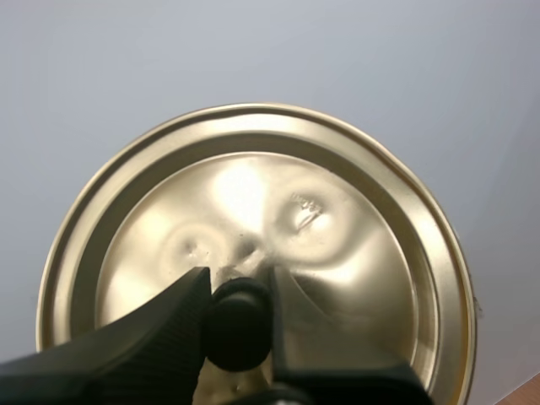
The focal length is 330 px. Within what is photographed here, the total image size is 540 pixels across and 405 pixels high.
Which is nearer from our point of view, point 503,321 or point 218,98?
point 218,98

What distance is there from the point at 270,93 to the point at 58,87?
23.5 centimetres

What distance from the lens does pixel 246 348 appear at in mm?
108

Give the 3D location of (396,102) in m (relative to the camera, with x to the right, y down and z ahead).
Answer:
(0.140, -0.115, 0.378)

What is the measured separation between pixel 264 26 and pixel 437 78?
0.679 ft

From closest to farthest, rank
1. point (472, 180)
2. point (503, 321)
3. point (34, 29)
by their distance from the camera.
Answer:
1. point (34, 29)
2. point (472, 180)
3. point (503, 321)

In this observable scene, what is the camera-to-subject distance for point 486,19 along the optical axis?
1.216 ft

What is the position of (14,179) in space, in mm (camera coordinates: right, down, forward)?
(-299, -26, 372)

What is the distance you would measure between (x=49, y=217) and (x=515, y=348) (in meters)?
0.686

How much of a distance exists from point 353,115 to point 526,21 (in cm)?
22.4

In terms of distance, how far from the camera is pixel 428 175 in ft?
1.322

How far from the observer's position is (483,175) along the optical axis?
416mm

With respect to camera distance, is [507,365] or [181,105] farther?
[507,365]

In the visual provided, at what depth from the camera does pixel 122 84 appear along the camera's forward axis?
36.5 cm

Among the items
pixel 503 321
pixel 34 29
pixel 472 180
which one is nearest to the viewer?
pixel 34 29

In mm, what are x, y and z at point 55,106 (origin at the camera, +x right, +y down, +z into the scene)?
(-247, -106, 364)

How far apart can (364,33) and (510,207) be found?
0.302 metres

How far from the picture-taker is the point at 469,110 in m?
0.391

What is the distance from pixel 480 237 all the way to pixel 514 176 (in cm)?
9.0

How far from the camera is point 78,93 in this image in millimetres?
363

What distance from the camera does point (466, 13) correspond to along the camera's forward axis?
1.209ft

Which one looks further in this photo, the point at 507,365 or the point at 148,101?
the point at 507,365

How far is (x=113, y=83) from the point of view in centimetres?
36.4
